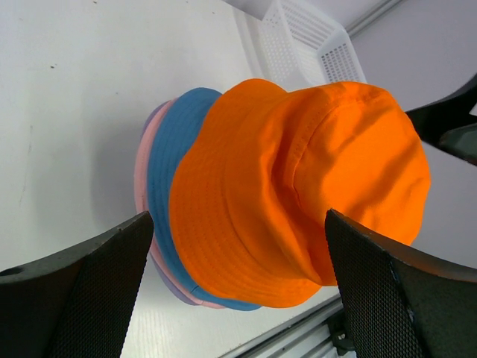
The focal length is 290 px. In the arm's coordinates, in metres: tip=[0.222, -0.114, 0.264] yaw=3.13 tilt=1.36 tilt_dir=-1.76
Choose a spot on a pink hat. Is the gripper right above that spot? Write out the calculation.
Pink hat: at (142, 171)
Spot straight below the gripper: (98, 268)
Error right in the picture ≈ -0.006 m (measured parallel to the ground, though from here the point appears right of the landing spot)
Error up in the picture ≈ 0.075 m
Picture right, in the arm's axes = (cos(yaw), sin(yaw)) = (cos(3.13), sin(3.13)) = (-1.000, 0.012)
Picture up, in the arm's axes = (-sin(yaw), cos(yaw)) = (-0.012, -1.000)
Move = error right * picture right + error up * picture up = -0.006 * (-1.000, 0.012) + 0.075 * (-0.012, -1.000) = (0.005, -0.075) m
New position = tip + move = (0.222, -0.114) + (0.005, -0.075) = (0.227, -0.189) m
Distance to move = sqrt(0.005^2 + (-0.075)^2) = 0.075 m
Lined up (within 0.02 m)? 0.075 >= 0.02, so no
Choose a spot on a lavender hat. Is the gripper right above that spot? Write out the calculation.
Lavender hat: at (176, 289)
Spot straight below the gripper: (98, 268)
Error right in the picture ≈ 0.045 m
Error up in the picture ≈ -0.026 m
Picture right, in the arm's axes = (cos(yaw), sin(yaw)) = (cos(3.13), sin(3.13)) = (-1.000, 0.012)
Picture up, in the arm's axes = (-sin(yaw), cos(yaw)) = (-0.012, -1.000)
Move = error right * picture right + error up * picture up = 0.045 * (-1.000, 0.012) + (-0.026) * (-0.012, -1.000) = (-0.045, 0.027) m
New position = tip + move = (0.222, -0.114) + (-0.045, 0.027) = (0.177, -0.087) m
Distance to move = sqrt((-0.045)^2 + 0.027^2) = 0.052 m
Lined up (within 0.02 m)? 0.052 >= 0.02, so no
